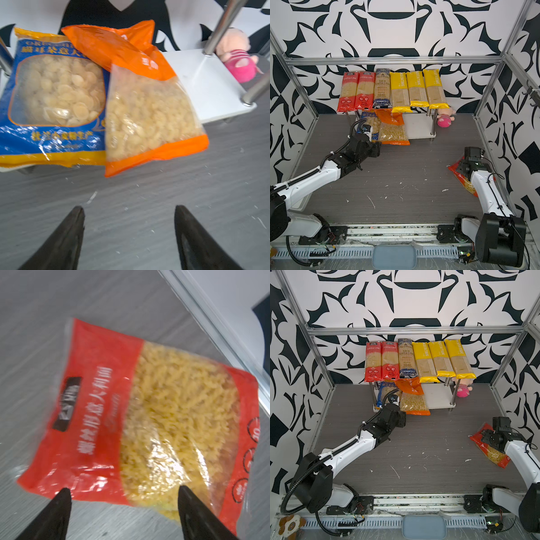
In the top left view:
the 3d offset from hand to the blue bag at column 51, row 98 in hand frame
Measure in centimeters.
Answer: left by 10.8 cm, up by 2.7 cm, forward by 15.4 cm
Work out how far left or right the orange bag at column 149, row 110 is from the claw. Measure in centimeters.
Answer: right by 3.3 cm
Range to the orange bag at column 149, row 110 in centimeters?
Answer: around 21.1 cm
